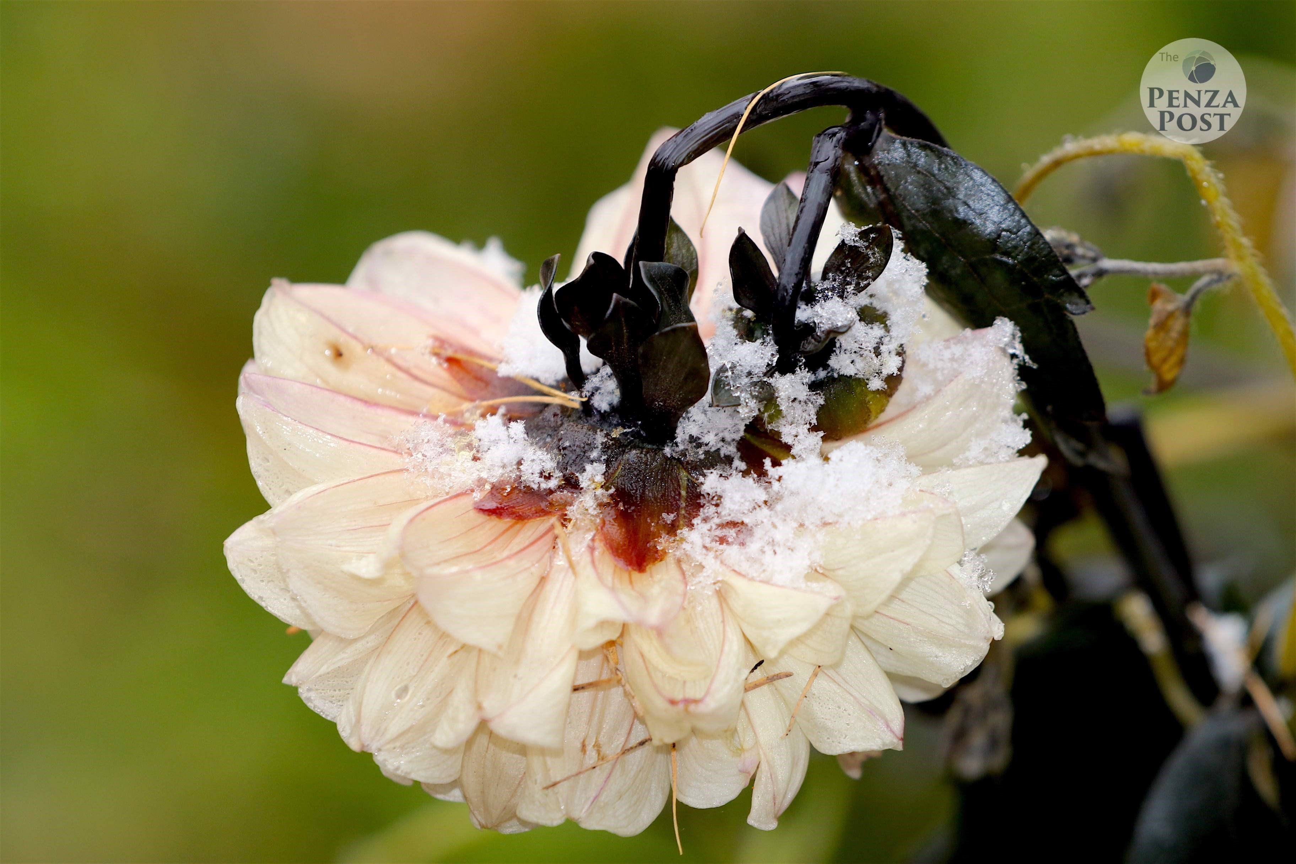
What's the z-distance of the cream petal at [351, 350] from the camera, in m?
0.160 metres
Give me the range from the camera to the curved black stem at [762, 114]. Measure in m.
0.137 metres
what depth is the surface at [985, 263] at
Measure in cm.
14.6 centimetres
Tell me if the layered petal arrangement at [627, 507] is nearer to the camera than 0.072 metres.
no
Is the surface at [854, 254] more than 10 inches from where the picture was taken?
no
